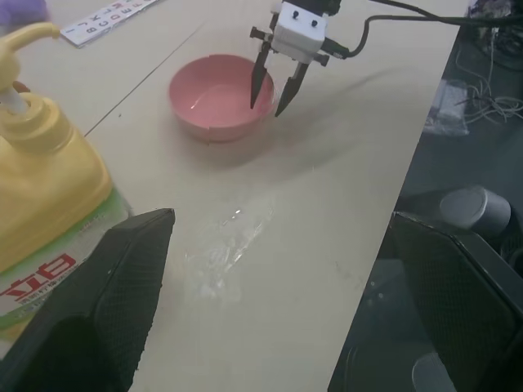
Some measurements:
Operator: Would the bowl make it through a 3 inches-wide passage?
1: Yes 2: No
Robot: 2
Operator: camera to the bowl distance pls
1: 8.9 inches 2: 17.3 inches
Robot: 2
